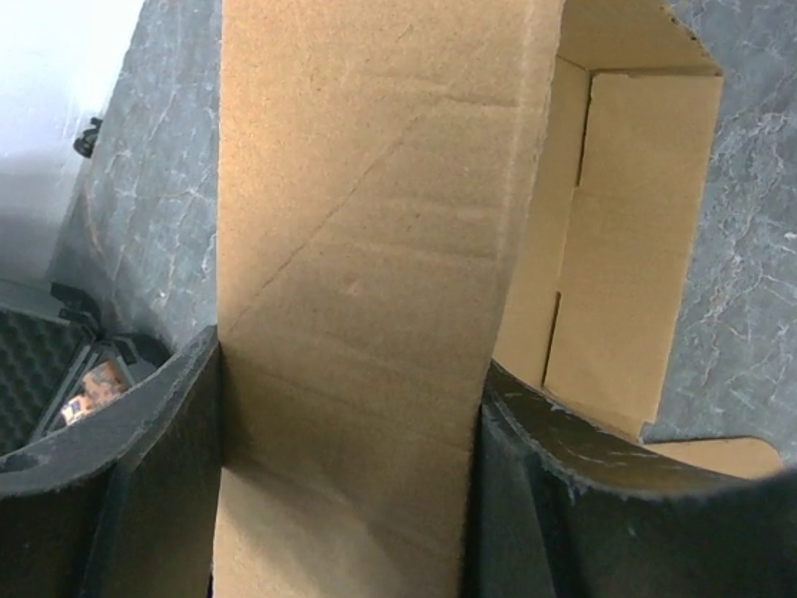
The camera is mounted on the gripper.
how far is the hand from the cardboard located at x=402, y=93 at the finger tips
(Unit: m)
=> The cardboard located at x=402, y=93 is 0.068 m away.
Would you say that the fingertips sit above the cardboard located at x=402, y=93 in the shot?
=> No.
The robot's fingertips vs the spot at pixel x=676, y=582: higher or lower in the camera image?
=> In the camera image, the robot's fingertips appear higher than the spot at pixel x=676, y=582.
